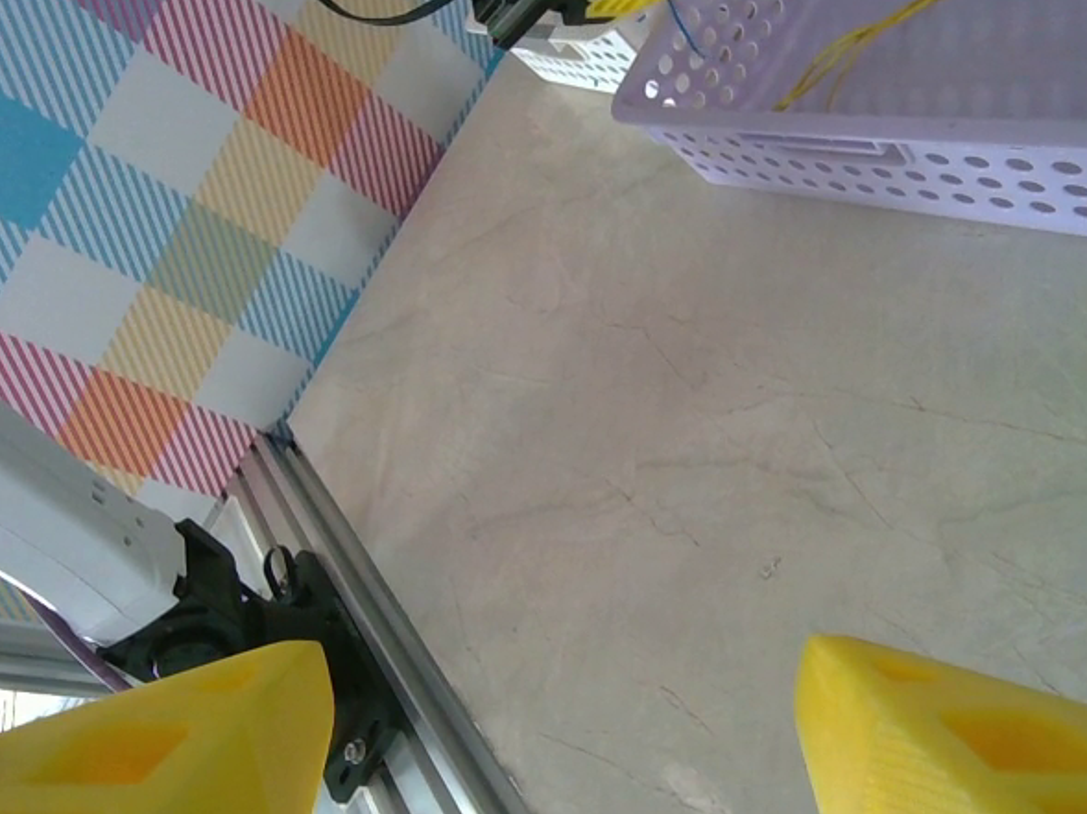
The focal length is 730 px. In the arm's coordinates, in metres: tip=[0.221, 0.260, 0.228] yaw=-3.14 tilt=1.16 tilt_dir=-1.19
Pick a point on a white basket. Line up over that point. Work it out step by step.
White basket: at (1056, 159)
Going straight down, the gripper lands at: (993, 783)
Offset right in the picture ≈ 0.086 m
Offset up in the picture ≈ 0.168 m
Picture right, in the arm's axes = (cos(yaw), sin(yaw)) = (cos(-3.14), sin(-3.14)) = (-1.000, -0.002)
Picture up, in the arm's axes = (-sin(yaw), cos(yaw)) = (0.002, -1.000)
Move = offset right × picture right + offset up × picture up = 0.086 × (-1.000, -0.002) + 0.168 × (0.002, -1.000) = (-0.086, -0.168) m
Goal = tip + move = (0.221, 0.260) + (-0.086, -0.168) = (0.135, 0.092) m
Length of the move = √((-0.086)² + (-0.168)²) = 0.189 m
Lined up before moving (within 0.02 m)? 0.189 ≥ 0.02, so no
